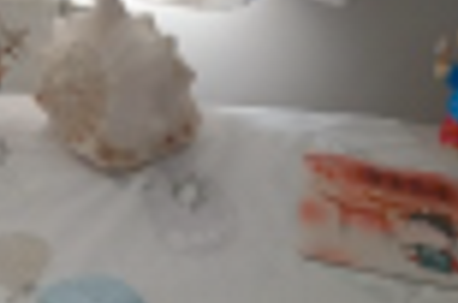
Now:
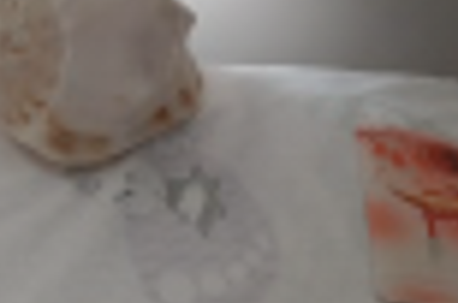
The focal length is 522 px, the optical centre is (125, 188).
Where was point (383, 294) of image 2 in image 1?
[303, 251]
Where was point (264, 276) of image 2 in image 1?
[229, 237]
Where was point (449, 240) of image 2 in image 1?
[355, 225]
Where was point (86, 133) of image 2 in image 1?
[121, 149]
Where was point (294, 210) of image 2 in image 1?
[252, 202]
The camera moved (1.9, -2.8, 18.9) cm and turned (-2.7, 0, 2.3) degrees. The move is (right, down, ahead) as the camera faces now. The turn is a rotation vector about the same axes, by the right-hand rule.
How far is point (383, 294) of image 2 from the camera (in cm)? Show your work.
Same point in image 1: (303, 251)
Lens distortion: too large to triangulate
Depth ≈ 24.8 cm
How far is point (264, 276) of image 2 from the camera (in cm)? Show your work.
Same point in image 1: (229, 237)
Lens distortion: too large to triangulate
Depth ≈ 26.1 cm
